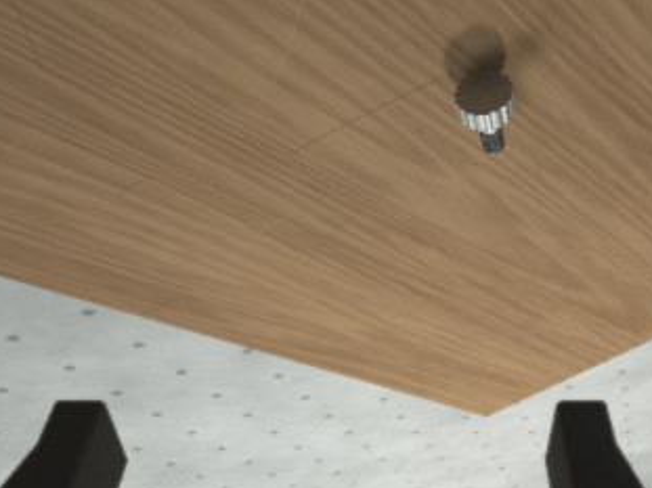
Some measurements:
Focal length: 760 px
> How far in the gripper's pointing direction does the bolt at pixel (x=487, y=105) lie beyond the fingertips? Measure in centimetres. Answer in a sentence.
Ignoring sideways offset, the bolt at pixel (x=487, y=105) is ahead of the fingertips along the tool axis by 15.0 cm.
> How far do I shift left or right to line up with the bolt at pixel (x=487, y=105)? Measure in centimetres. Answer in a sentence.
With respect to the gripper tips, the lateral displacement of the bolt at pixel (x=487, y=105) is 3.6 cm to the right.
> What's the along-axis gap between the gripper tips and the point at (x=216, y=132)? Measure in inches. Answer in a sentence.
To be level with the point at (x=216, y=132), the gripper must still advance 6.0 in.
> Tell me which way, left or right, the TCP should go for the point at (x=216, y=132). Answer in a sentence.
To line up with the point at (x=216, y=132), the gripper must shift left.
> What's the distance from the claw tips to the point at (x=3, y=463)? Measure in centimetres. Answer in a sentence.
From the end effector fingertips to the point at (x=3, y=463) it is 41.3 cm.
